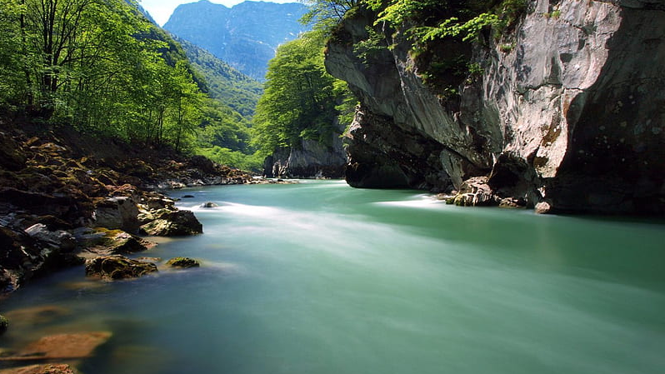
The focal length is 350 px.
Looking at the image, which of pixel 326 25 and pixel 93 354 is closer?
pixel 93 354

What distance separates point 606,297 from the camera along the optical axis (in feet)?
15.8

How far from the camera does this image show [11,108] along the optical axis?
1430 centimetres

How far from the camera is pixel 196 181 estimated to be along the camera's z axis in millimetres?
30374

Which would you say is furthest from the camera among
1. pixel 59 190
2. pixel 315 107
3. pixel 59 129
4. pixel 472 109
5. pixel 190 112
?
pixel 315 107

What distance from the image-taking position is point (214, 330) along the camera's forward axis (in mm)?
3739

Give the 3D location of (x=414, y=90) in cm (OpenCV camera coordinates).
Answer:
(382, -451, 1657)

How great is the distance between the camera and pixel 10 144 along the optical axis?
791 cm

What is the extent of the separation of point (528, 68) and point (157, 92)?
26.0m

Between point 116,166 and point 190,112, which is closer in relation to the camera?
point 116,166

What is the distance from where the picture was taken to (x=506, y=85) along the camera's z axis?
11830 mm

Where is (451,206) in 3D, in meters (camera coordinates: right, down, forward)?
(5.05, 0.85, 15.14)

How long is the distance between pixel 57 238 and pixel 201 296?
317 cm

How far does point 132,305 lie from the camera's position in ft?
14.0

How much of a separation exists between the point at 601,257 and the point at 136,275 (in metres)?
8.27

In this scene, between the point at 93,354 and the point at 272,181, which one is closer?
the point at 93,354

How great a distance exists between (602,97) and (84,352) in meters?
11.6

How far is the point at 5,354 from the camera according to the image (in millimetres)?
2971

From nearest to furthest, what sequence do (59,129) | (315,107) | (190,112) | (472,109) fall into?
(472,109)
(59,129)
(190,112)
(315,107)

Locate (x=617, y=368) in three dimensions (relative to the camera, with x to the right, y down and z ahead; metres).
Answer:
(2.48, 1.58, 3.10)

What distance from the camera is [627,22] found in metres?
8.19

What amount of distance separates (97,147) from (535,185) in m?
23.3

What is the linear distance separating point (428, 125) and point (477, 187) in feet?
12.8
